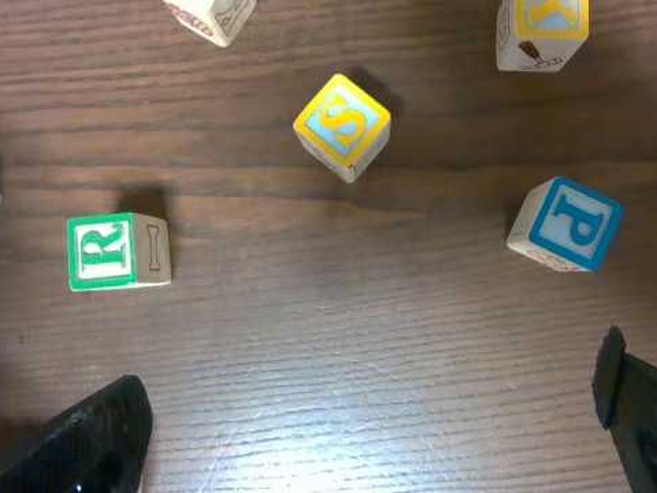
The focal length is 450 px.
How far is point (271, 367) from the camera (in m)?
0.20
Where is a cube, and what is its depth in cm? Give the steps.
Position in the image: (117, 241)
Endpoints: (116, 214), (121, 287)
Apparent span = sqrt((121 - 116)^2 + (287 - 214)^2) = 73 px
True span ≈ 3.0 cm
Depth = focal length * true span / apparent span = 450 * 3.0 / 73 = 18.5 cm
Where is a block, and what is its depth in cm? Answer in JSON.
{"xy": [342, 123], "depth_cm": 18.1}
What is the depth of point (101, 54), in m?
0.22
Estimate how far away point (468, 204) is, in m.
0.21
